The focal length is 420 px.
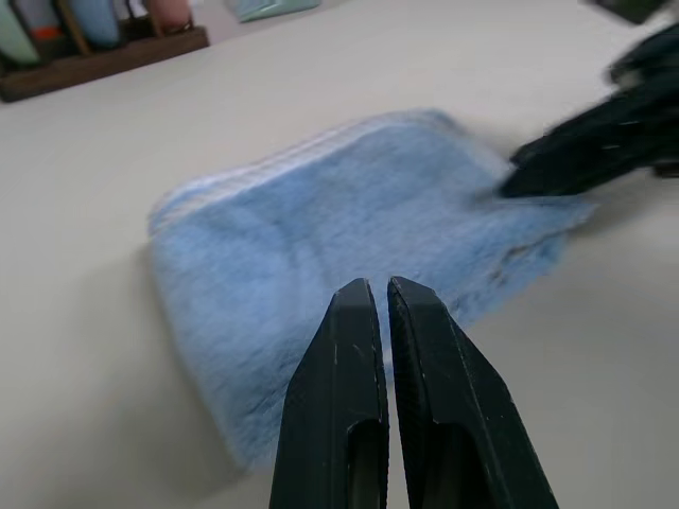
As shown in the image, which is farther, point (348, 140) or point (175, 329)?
point (348, 140)

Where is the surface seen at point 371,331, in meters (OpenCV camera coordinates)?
(0.006, 0.013, 0.074)

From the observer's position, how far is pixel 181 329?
154 mm

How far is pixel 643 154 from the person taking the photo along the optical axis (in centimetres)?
15.8

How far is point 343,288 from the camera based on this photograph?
0.291 feet

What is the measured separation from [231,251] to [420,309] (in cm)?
11.6

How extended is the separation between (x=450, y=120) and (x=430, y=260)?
0.319 feet

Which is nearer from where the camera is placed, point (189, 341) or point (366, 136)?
point (189, 341)

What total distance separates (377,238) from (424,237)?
2.1 centimetres

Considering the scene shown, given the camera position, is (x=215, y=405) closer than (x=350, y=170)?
Yes

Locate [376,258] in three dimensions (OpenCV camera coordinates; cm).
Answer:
(1.5, 0.1, 17.7)

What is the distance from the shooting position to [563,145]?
6.50 inches

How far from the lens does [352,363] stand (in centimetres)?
6.7

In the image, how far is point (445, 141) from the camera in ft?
0.704

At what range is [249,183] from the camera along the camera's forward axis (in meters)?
0.191

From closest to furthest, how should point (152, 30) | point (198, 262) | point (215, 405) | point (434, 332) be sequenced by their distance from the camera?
point (434, 332) < point (215, 405) < point (198, 262) < point (152, 30)

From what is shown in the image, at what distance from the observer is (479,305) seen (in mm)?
166

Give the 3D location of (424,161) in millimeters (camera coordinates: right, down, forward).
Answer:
(43, -47, 209)

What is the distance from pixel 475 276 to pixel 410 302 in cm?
9.5

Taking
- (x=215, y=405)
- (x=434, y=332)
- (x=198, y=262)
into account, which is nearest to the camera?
(x=434, y=332)

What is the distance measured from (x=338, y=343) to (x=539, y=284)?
13.1 centimetres

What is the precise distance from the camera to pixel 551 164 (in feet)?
0.557

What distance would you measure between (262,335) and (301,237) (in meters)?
0.056
